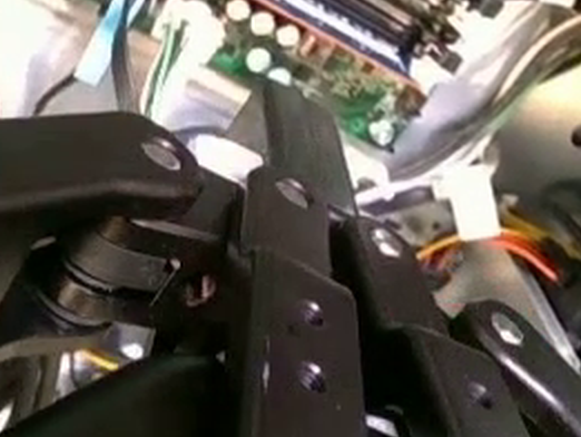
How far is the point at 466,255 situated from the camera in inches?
12.48

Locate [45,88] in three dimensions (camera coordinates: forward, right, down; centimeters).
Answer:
(29.5, -8.4, -4.5)

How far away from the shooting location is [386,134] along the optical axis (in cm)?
30.3

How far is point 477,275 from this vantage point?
1.036 feet

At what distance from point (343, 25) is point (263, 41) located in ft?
0.096

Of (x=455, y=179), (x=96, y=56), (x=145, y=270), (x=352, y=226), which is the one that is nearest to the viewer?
(x=145, y=270)

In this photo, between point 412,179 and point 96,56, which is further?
point 412,179

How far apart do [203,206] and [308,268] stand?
2.0 centimetres

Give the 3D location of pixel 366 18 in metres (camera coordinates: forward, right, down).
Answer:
(0.277, 0.024, -0.063)

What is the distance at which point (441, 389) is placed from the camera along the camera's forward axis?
9.3 centimetres

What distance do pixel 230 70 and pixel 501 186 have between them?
116mm

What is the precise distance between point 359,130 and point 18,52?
118 mm

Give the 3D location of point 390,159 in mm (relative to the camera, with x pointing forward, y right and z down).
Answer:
(313, 35, -21)

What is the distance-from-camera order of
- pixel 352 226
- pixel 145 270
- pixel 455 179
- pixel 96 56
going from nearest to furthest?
pixel 145 270, pixel 352 226, pixel 96 56, pixel 455 179

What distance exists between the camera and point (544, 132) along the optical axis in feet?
1.055

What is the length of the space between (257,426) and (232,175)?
5.9 cm

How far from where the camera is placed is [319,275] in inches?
4.07

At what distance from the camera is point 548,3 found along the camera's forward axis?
0.290 meters

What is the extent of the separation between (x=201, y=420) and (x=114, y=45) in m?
0.196

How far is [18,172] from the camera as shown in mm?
92

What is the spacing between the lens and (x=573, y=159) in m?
0.330

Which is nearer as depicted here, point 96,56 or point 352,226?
point 352,226
